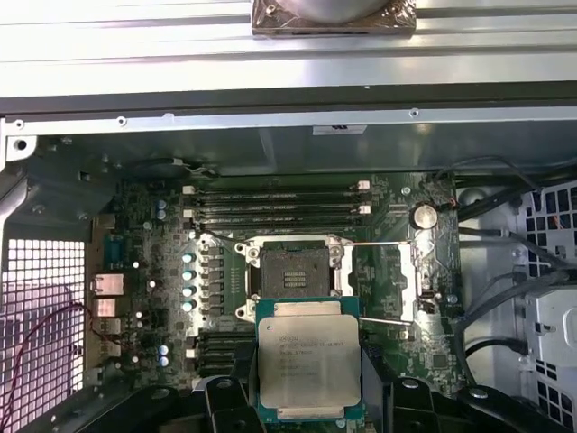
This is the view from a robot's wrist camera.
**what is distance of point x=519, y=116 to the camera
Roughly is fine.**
Roughly 17 centimetres.

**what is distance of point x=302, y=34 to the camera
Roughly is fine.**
Roughly 35 centimetres.

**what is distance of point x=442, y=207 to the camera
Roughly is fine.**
Roughly 31 centimetres.

